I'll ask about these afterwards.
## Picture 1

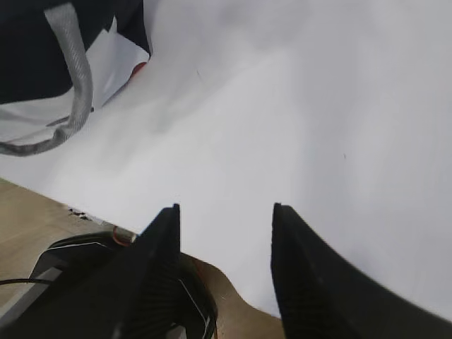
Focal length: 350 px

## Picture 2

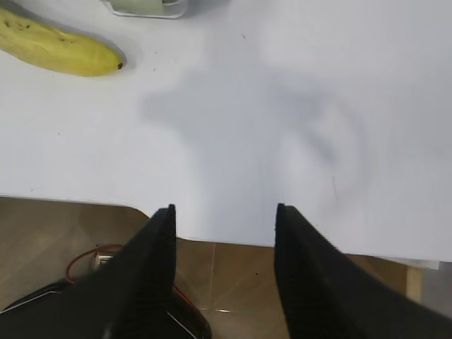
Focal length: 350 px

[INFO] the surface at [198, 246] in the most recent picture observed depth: 105.5 cm.
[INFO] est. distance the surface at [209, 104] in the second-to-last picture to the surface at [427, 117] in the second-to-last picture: 26.0 cm.
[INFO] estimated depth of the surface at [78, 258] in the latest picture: 103.0 cm.
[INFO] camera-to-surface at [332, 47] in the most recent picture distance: 34.7 cm.
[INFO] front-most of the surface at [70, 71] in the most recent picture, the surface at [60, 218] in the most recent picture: The surface at [70, 71] in the most recent picture.
